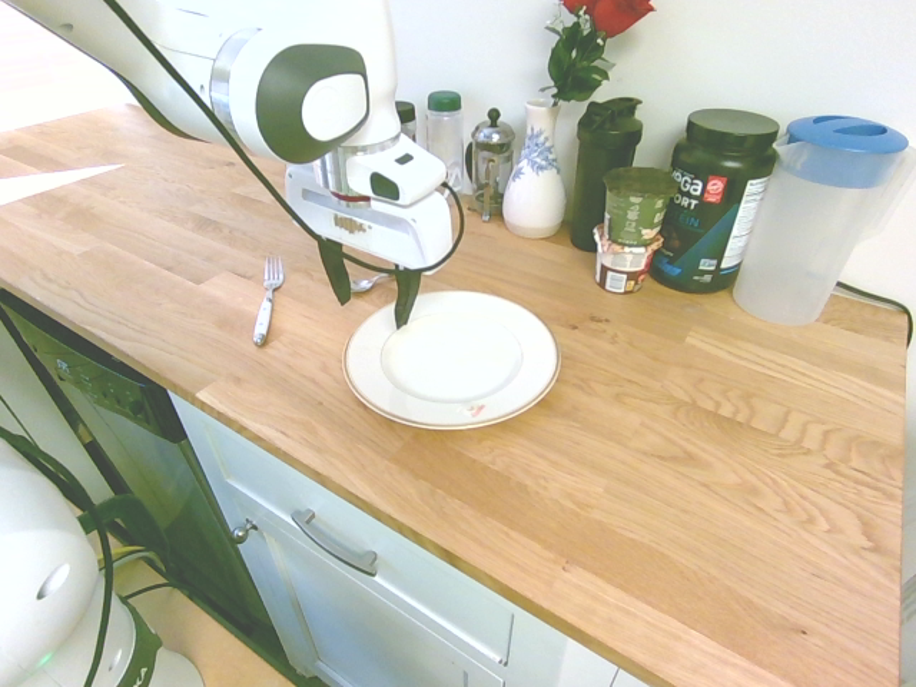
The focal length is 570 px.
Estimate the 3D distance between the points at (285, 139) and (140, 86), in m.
0.13
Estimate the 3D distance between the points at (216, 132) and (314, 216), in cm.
17.8
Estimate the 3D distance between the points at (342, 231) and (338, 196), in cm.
5.1
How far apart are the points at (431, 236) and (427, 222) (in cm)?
1.5
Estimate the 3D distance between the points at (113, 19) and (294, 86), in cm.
12.9
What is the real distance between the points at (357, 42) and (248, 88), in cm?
10.2
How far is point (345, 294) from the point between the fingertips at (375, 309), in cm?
4.2
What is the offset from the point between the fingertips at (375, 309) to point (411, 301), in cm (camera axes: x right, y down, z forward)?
4.6, -0.7, -4.0
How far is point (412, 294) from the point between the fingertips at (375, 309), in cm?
6.8
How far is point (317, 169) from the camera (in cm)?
53.6
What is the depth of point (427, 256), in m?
0.55
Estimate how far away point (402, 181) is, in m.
0.50
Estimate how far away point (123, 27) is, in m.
0.40
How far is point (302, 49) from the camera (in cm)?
39.7
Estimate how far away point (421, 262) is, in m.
0.56
